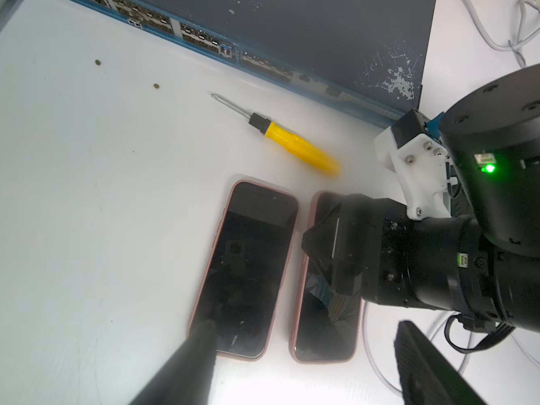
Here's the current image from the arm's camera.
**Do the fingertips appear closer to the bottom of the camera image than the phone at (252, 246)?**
yes

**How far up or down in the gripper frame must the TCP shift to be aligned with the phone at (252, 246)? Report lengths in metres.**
down 0.091 m

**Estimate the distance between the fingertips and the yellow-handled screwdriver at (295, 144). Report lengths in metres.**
0.219 m

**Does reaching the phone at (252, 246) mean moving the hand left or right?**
left

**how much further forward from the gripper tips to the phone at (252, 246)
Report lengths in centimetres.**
14.9 cm

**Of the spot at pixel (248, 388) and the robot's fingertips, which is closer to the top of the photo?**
the robot's fingertips

